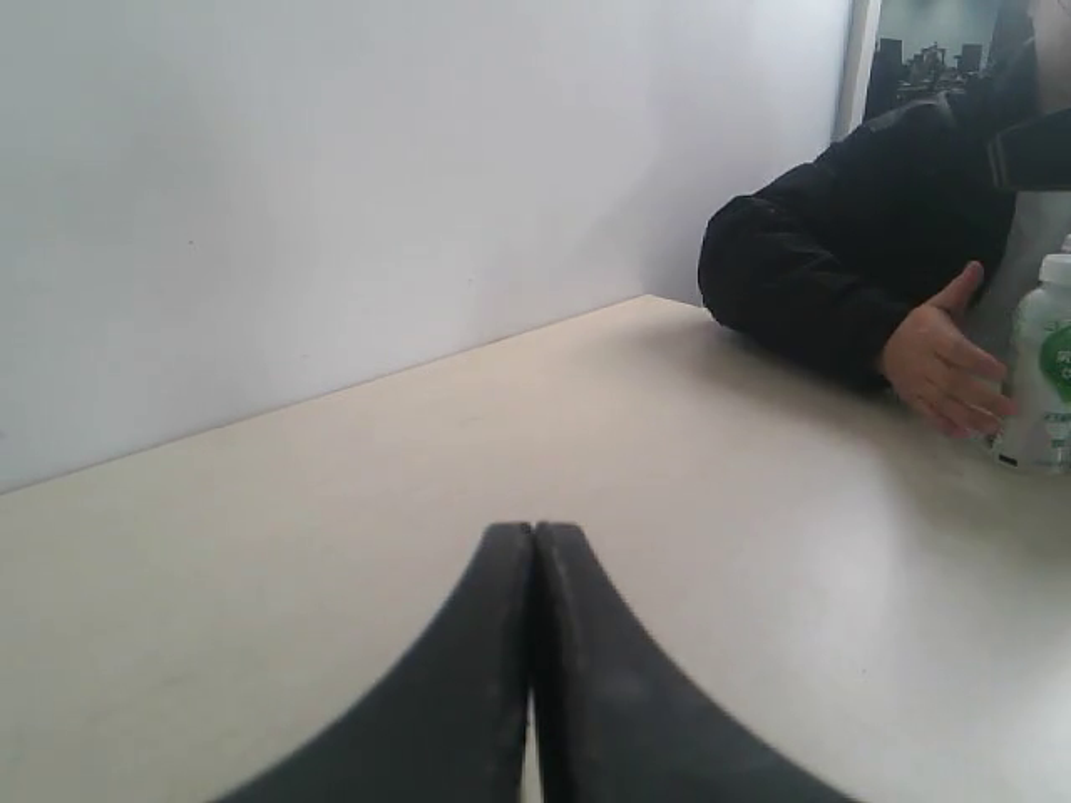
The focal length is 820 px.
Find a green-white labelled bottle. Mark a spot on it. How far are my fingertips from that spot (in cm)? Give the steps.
Where the fingertips would meet: at (543, 583), depth: about 12.0 cm
Green-white labelled bottle: at (1041, 370), depth: about 59.6 cm
Ahead = object depth - fingertip depth = 59.6 - 12.0 = 47.6 cm
Right of the fingertips: about 36.3 cm
Down from the fingertips: about -2.7 cm
Straight-line distance = sqrt(ahead^2 + right^2 + down^2) = sqrt(47.6^2 + 36.3^2 + (-2.7)^2) = 59.9 cm
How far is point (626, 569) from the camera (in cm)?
51.5
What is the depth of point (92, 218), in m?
0.595
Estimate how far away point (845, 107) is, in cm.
131.8
